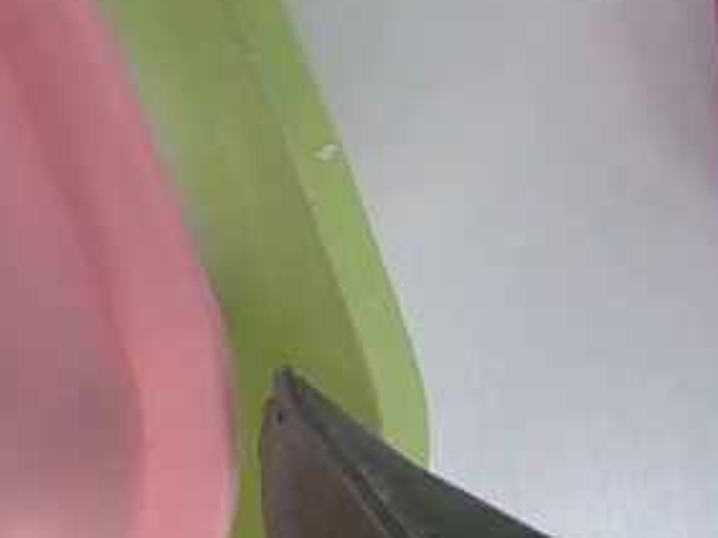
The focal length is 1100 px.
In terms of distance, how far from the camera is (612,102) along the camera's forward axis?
10.65 inches

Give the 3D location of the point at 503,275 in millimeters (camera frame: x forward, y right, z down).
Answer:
(278, 32, 2)

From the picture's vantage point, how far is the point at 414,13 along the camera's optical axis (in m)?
0.255

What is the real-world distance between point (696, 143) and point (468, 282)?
60 mm

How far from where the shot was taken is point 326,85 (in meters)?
0.255

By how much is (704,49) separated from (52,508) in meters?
0.196

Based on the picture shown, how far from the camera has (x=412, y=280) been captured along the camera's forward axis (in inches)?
10.78

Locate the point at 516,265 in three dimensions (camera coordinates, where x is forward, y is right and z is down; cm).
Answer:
(27.8, 3.5, -0.1)

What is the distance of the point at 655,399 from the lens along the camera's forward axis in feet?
0.974

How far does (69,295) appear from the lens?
0.125m

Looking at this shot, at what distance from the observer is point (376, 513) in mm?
99

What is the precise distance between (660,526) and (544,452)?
0.039 m

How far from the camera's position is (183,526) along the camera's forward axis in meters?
0.141

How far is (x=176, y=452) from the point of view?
138mm

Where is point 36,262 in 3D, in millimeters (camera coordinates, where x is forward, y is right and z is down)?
(121, -37, -1)
